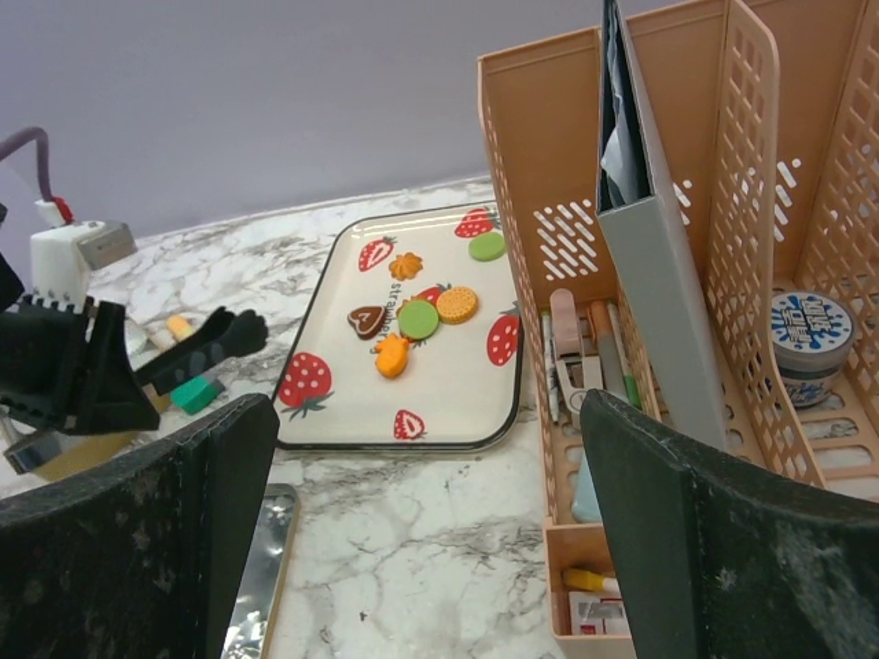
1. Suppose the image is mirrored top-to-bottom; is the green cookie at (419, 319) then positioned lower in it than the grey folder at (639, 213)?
no
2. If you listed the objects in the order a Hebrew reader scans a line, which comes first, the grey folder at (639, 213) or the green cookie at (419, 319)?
the grey folder
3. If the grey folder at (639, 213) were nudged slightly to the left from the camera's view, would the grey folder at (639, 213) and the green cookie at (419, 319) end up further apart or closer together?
closer together
